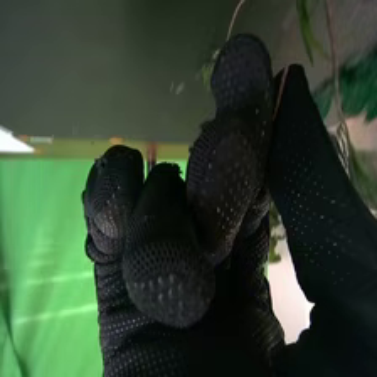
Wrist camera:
Could you tell me how far apart the spot at column 79, row 224 and the spot at column 9, row 209 really are?
A: 36.6 centimetres B: 56.1 centimetres
A

Check whether the distance from the camera to the spot at column 7, row 248 exceeds 70 centimetres.
A: Yes B: No
A

What's the camera depth reading for the spot at column 9, row 209?
A: 58.4 centimetres B: 18.6 centimetres C: 103.6 centimetres D: 32.9 centimetres
C

At what distance from the camera does the spot at column 79, row 224 appear?
A: 109.0 centimetres B: 218.5 centimetres
A

please estimate depth for the spot at column 64, row 239
A: 107.3 centimetres B: 11.9 centimetres C: 24.7 centimetres D: 51.5 centimetres
A

Distance of the spot at column 79, row 337 from camera < 50 centimetres?
A: No B: Yes
A

